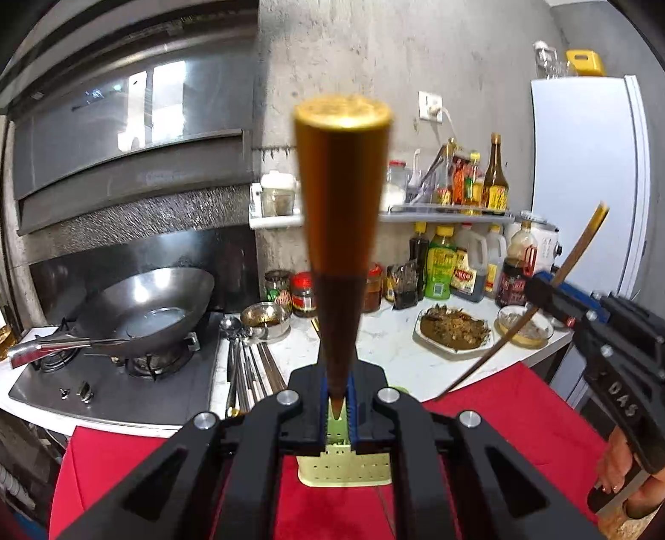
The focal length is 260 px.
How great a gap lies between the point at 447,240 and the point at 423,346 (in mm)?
358

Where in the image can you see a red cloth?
(505, 431)

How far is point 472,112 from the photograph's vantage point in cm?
68.9

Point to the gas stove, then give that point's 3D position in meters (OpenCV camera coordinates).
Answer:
(117, 379), at (-0.485, 0.238, 0.401)

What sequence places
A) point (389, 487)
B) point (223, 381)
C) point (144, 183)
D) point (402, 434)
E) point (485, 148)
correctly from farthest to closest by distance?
point (485, 148) → point (144, 183) → point (223, 381) → point (389, 487) → point (402, 434)

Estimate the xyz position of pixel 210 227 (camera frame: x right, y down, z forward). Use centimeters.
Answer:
(-32.4, -11.5, 64.1)

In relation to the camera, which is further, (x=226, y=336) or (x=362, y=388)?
(x=226, y=336)

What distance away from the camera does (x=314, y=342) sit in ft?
2.031

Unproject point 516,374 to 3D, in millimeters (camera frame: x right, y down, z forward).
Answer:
(413, 229, 448)

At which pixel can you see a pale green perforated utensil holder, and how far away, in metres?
(345, 467), 0.251 metres

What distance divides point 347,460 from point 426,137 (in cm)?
81.5

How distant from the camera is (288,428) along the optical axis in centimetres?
6.6

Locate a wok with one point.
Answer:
(146, 311)

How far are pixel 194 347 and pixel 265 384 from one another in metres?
0.199

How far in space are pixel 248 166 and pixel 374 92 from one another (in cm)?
41.0

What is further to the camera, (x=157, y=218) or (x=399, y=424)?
(x=157, y=218)

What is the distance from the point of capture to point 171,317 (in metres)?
0.560

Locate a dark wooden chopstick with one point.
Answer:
(341, 235)

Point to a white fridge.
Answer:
(590, 179)

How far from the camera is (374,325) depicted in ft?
2.238

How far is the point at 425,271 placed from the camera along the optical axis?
79.8cm

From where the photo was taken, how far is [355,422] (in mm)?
67

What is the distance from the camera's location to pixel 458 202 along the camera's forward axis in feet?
2.285
